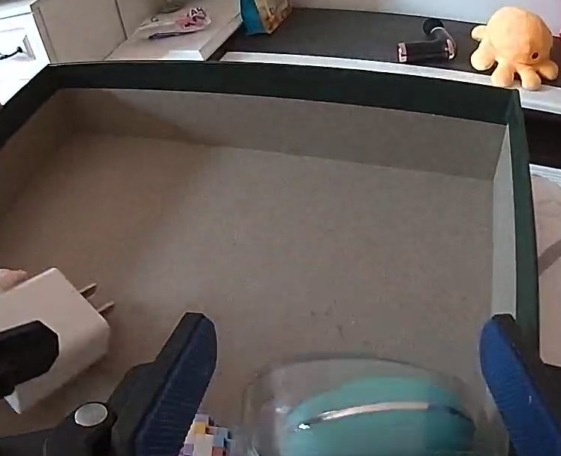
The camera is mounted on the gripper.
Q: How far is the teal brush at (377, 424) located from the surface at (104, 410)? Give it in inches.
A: 2.4 inches.
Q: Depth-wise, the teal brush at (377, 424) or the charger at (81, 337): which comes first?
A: The teal brush.
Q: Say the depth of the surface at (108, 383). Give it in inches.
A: 6.6 inches.
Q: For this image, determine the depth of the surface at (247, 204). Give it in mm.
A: 227 millimeters.
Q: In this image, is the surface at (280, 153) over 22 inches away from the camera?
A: Nope.
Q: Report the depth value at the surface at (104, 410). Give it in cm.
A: 7.6 centimeters.
